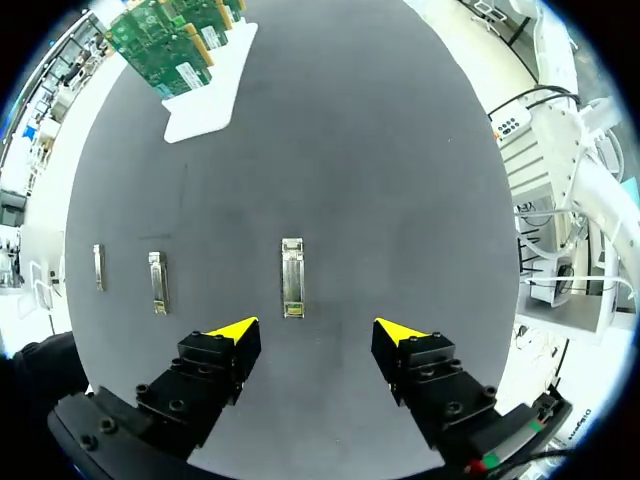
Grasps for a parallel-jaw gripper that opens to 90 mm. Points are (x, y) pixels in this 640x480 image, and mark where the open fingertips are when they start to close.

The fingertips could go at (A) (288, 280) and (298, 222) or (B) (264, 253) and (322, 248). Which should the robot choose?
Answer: B

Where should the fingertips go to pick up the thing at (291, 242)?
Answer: [[271, 253], [316, 252]]

